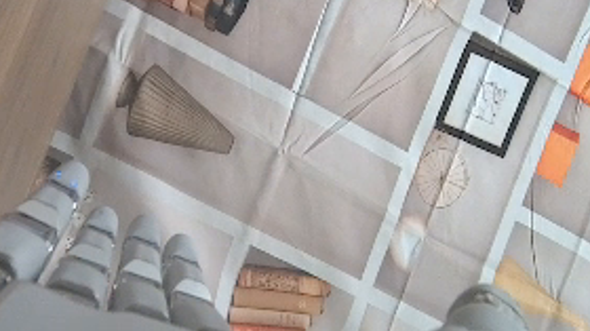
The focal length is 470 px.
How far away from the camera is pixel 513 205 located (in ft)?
2.04

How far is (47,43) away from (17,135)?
7.3 cm

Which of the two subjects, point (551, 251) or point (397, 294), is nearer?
point (397, 294)

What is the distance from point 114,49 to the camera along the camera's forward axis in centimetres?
49.3

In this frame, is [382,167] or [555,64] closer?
[382,167]

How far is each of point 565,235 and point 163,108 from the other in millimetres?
509

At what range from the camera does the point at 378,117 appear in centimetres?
57.9

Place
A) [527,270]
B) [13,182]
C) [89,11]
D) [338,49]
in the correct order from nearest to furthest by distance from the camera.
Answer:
[13,182] → [89,11] → [338,49] → [527,270]

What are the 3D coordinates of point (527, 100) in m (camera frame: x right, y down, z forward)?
(0.270, -0.069, 0.634)

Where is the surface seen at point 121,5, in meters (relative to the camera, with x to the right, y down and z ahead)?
(-0.191, -0.161, 0.497)

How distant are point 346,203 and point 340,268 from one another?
0.07m

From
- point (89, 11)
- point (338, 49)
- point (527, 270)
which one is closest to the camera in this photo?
point (89, 11)

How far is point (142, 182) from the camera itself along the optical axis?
493mm

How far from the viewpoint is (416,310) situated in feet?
1.91

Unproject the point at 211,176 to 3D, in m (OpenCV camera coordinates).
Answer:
(-0.096, 0.012, 0.519)

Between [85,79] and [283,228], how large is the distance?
0.27m

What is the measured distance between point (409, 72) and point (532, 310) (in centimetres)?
30.8

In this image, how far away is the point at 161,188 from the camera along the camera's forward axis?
0.50m

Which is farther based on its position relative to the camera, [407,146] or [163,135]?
[407,146]

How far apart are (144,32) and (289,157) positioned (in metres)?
0.21

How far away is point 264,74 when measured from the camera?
542 millimetres

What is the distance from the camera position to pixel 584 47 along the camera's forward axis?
0.66 m

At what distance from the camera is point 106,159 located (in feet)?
1.58
